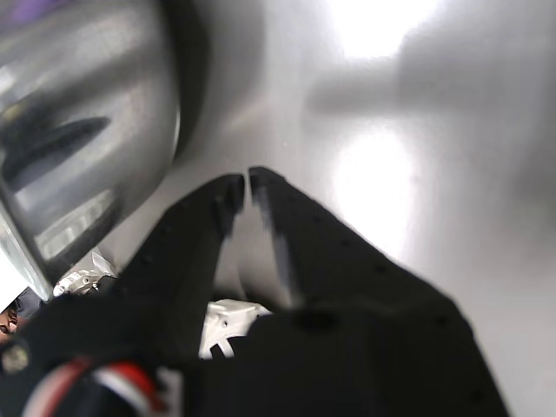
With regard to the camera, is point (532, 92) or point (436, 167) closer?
point (532, 92)

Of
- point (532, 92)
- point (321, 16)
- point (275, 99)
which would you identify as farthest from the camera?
point (275, 99)

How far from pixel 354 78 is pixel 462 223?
6.7 centimetres

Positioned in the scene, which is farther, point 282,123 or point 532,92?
point 282,123

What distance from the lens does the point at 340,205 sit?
0.156 metres

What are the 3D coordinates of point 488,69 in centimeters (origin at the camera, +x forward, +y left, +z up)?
(8.9, -6.6, 4.3)

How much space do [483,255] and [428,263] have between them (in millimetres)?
26

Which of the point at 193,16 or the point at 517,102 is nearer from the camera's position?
the point at 517,102

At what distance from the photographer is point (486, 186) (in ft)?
0.367

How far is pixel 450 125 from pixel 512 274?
0.067 meters

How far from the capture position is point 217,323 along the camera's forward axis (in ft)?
0.634

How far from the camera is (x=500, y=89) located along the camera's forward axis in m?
0.090

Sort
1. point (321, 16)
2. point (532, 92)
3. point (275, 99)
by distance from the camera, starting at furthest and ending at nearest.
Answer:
1. point (275, 99)
2. point (321, 16)
3. point (532, 92)

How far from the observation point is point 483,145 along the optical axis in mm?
105

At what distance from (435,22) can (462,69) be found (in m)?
0.017

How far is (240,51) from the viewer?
0.137 metres

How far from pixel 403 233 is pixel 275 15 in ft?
0.322

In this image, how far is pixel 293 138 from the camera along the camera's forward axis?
0.493ft

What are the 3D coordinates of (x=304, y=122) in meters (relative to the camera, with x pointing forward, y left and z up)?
(0.143, -0.014, 0.035)

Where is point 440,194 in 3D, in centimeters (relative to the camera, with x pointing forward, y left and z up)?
(12.5, -6.3, 0.6)

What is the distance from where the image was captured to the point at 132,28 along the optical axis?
4.47 inches

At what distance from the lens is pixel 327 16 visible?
0.359 feet

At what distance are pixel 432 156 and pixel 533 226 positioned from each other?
0.048 m
